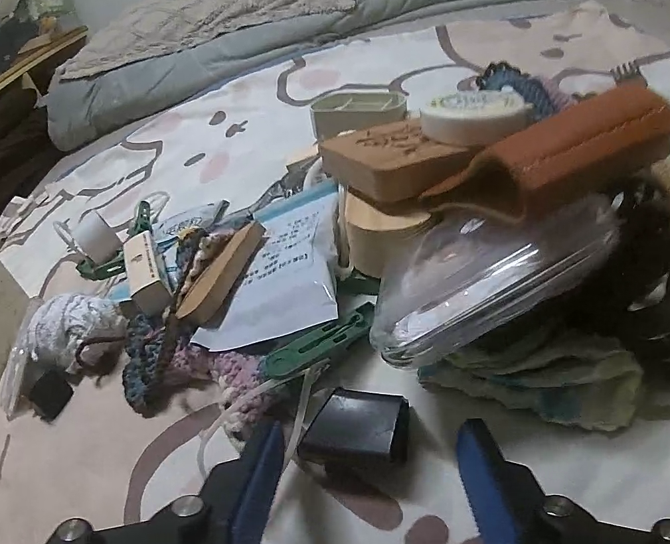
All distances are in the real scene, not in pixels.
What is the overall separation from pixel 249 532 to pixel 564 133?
0.111m

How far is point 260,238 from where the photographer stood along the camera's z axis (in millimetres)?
197

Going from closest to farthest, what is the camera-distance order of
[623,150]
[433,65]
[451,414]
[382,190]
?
[623,150], [451,414], [382,190], [433,65]

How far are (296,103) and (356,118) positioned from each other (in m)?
0.178

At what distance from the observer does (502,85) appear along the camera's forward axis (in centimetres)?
19.3

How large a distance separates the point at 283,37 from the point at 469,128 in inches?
26.03

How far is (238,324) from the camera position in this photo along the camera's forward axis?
16.7cm

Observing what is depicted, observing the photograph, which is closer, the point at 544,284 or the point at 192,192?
the point at 544,284

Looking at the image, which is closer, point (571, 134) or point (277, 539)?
point (571, 134)

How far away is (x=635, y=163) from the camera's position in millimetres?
72

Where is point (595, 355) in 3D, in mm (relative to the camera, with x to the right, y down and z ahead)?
(74, 22, 99)

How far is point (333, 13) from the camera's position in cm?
65.2

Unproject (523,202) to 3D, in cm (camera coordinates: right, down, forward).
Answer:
(3.8, -1.5, 7.7)

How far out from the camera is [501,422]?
4.67 inches

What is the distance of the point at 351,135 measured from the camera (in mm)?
204

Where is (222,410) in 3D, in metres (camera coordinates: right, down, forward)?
(-0.044, 0.052, 0.147)

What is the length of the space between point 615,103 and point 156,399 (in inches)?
8.09

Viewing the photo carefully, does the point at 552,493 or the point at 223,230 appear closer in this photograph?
the point at 552,493

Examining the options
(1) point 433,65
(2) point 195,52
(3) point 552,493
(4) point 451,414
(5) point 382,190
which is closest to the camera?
(3) point 552,493

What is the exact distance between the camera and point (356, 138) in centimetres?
19.8

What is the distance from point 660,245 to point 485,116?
3.97 inches

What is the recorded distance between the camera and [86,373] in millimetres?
215
